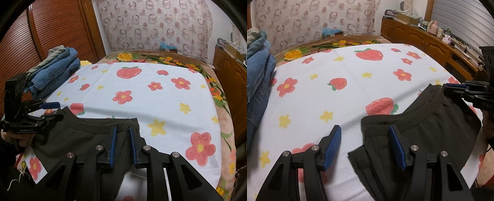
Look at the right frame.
### Quick one: depth of pixel (438,37)?
1: 66.8 in
2: 42.7 in
3: 104.6 in
4: 27.3 in
2

### Quick one: depth of pixel (368,179)?
1: 3.6 in
2: 7.9 in
1

### Quick one: depth of the wooden sideboard near (427,37)?
1: 85.7 in
2: 9.8 in
3: 41.6 in
4: 20.1 in
3

### Quick one: depth of pixel (311,57)?
1: 9.8 in
2: 17.1 in
1

### Quick one: depth of pixel (402,108)?
1: 31.0 in
2: 3.0 in
3: 6.5 in
4: 14.2 in
3

### Quick one: depth of pixel (403,130)?
1: 5.4 in
2: 10.0 in
1

